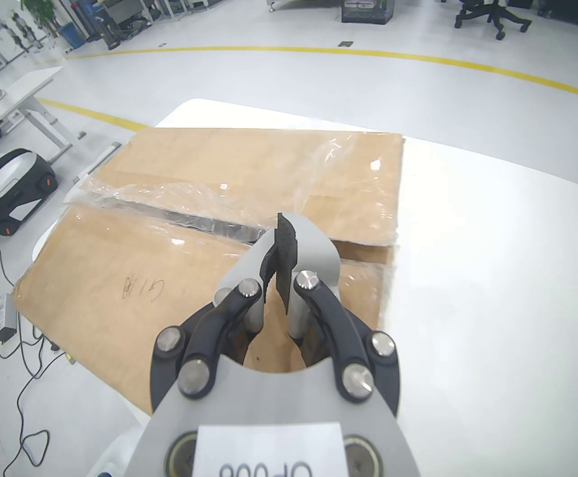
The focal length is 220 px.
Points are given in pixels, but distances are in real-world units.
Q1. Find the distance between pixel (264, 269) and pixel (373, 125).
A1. 150.0 centimetres.

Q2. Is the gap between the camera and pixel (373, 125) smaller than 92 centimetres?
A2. Nope.

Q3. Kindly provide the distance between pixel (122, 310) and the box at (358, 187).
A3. 19.0 centimetres.

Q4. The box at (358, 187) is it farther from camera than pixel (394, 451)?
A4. Yep.

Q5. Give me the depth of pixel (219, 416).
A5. 5.0 centimetres.

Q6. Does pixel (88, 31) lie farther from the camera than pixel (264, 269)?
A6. Yep.

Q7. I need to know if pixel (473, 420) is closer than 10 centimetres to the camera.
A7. Nope.

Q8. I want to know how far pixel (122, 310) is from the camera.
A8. 15.2 centimetres.

